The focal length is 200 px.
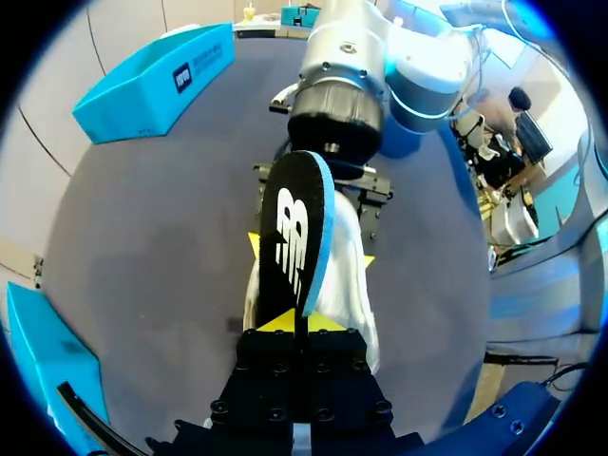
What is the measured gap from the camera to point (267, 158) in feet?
0.905

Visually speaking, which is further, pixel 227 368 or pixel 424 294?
pixel 424 294

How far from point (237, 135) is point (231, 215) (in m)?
0.146

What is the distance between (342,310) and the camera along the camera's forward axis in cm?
12.6

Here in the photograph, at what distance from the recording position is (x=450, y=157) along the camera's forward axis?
34.2cm

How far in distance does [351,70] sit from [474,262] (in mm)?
348

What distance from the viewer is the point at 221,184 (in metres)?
0.253

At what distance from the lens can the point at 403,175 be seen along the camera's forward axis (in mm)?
296

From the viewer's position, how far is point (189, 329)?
0.186m

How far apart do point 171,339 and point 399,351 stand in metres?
0.280

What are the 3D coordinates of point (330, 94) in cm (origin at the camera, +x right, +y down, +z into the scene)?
(1.7, -8.3, 9.9)

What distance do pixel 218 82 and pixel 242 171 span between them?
0.314 meters

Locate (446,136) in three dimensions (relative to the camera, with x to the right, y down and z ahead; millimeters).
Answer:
(367, -247, 372)

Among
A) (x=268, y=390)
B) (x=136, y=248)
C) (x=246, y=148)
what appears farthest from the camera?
(x=246, y=148)

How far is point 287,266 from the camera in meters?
0.107

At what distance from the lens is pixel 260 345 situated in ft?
0.250

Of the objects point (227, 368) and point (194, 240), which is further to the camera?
point (194, 240)

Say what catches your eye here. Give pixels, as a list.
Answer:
- insole [294,229]
